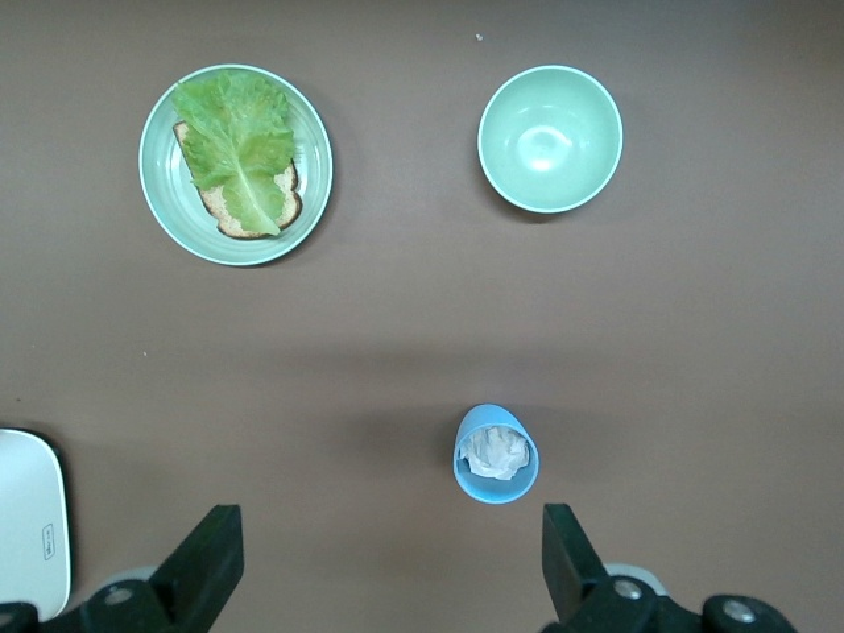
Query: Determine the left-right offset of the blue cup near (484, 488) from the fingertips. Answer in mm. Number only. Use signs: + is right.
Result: +66
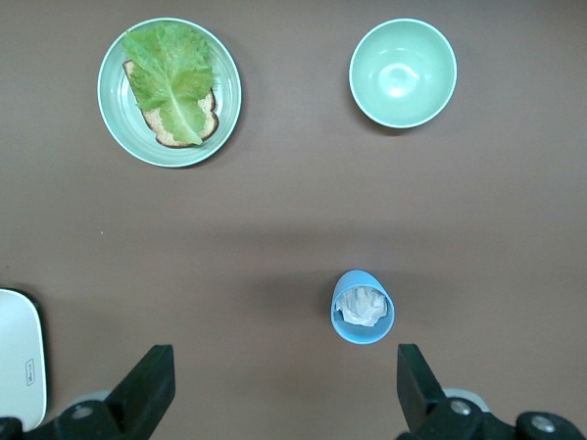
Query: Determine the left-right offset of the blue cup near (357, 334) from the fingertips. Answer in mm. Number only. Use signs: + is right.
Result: +69
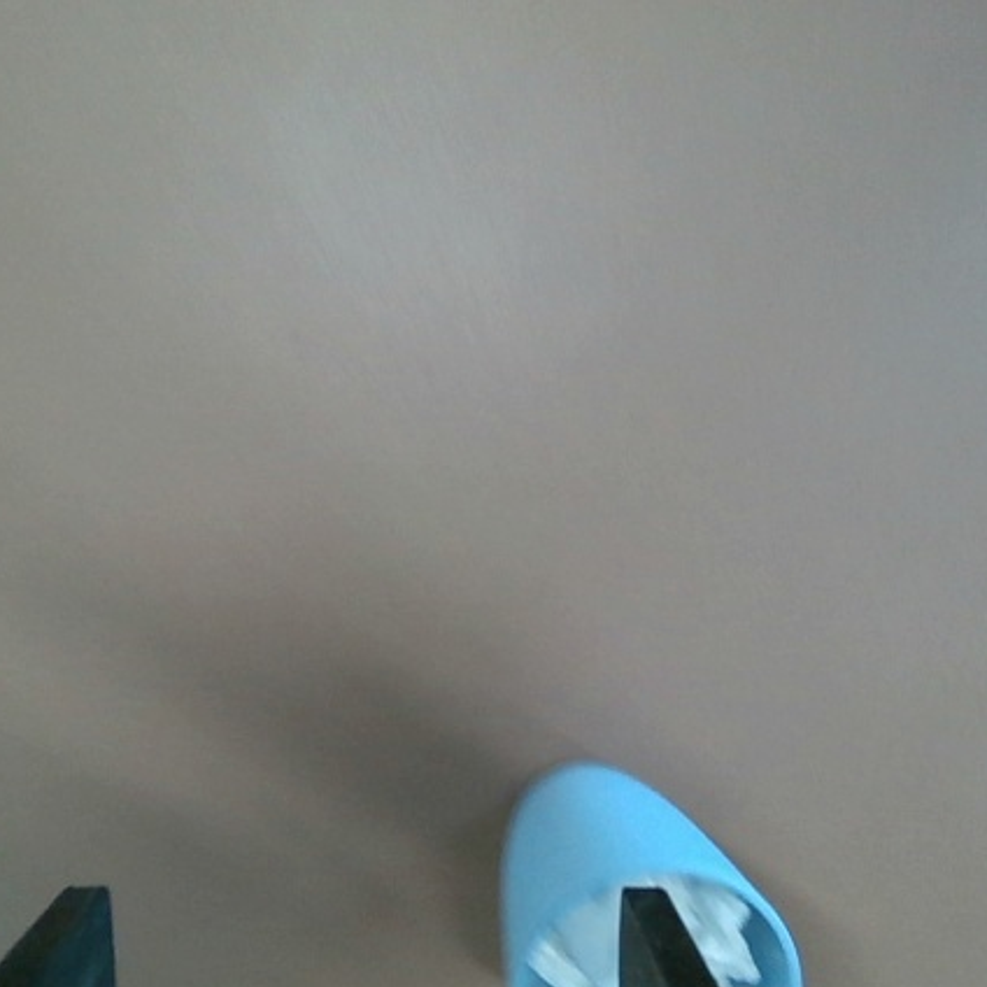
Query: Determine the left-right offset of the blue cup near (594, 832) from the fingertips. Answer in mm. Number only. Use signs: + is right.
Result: +62
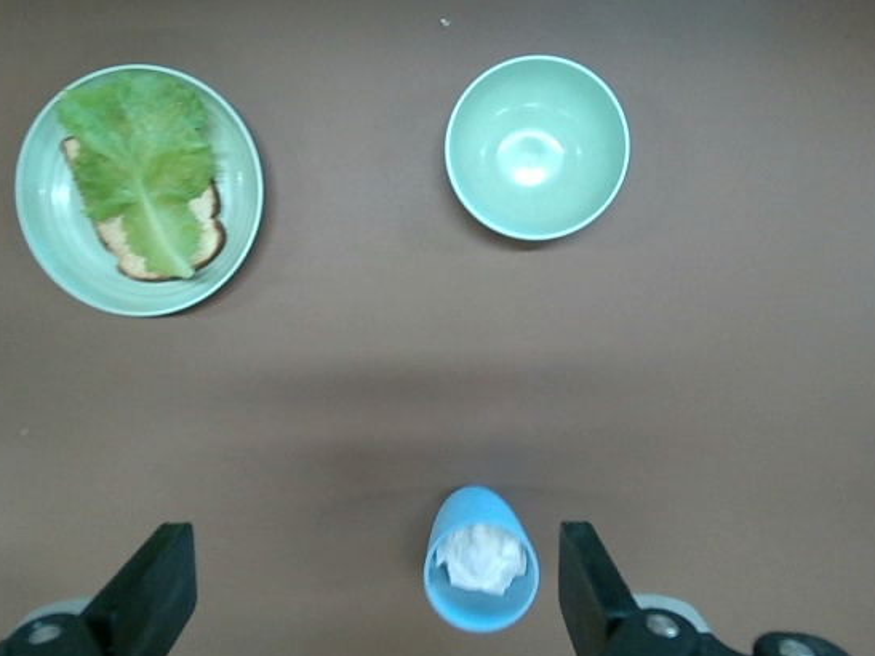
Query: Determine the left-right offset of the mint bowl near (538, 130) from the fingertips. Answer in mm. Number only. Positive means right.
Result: +105
